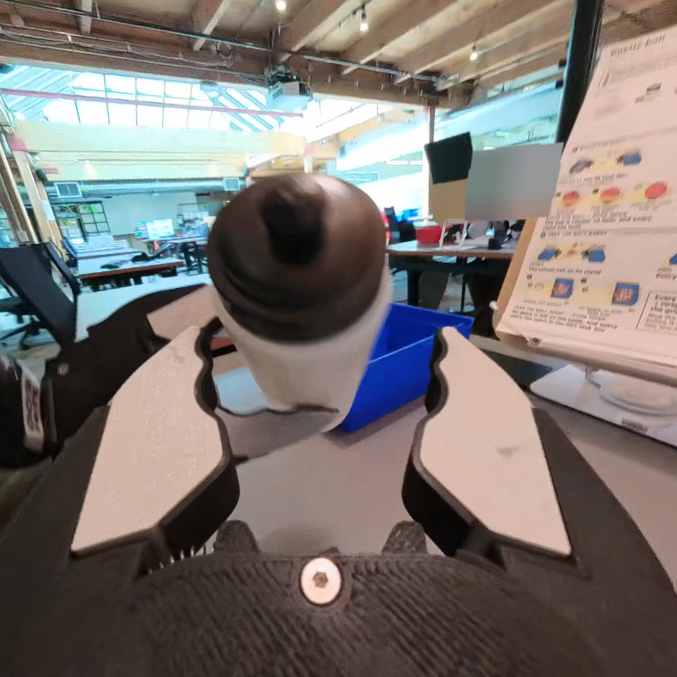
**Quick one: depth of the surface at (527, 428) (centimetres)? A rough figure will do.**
Roughly 8 cm.

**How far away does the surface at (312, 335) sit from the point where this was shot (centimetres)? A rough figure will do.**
Roughly 11 cm.

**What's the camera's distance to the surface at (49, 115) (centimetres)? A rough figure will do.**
Roughly 482 cm.

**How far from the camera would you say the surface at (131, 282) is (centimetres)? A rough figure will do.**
Roughly 282 cm.

